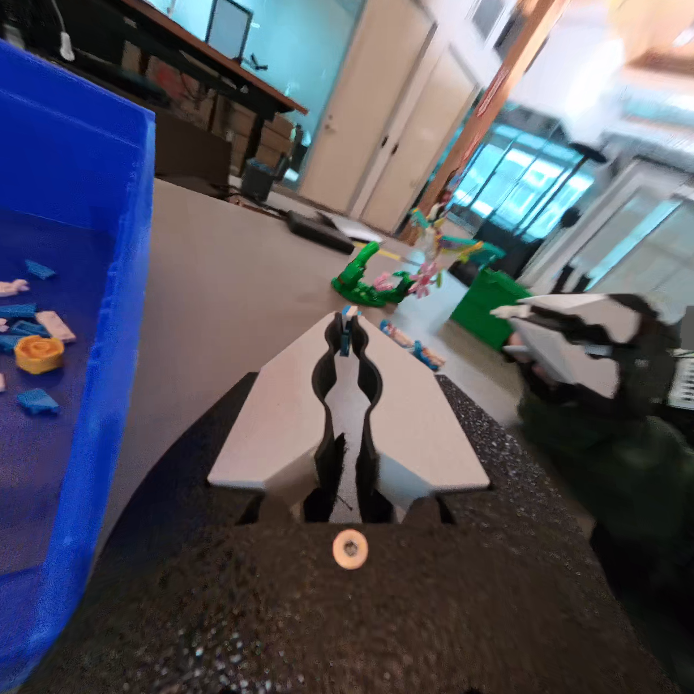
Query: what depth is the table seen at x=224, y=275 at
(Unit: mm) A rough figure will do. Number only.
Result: 294
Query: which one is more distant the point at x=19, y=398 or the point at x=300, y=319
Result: point at x=300, y=319
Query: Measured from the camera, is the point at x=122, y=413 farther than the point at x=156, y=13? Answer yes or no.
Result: no
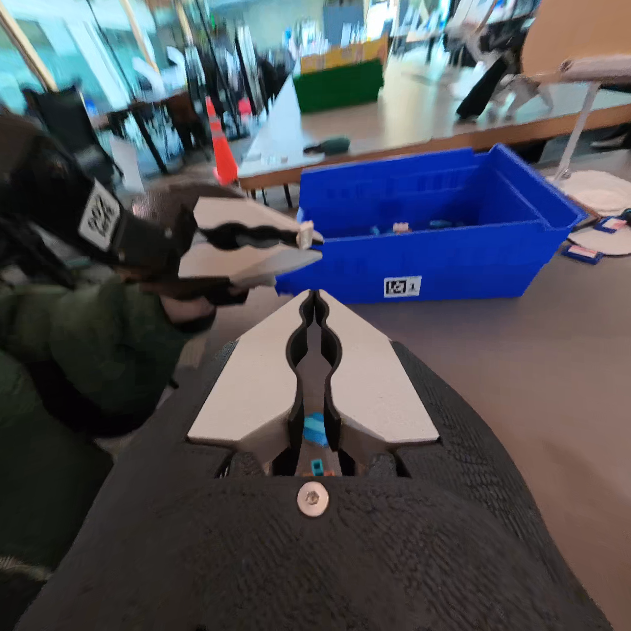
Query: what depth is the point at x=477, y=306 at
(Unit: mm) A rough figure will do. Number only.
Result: 306
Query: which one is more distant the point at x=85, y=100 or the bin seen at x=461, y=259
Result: point at x=85, y=100
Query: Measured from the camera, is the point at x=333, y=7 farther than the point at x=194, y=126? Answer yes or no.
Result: yes
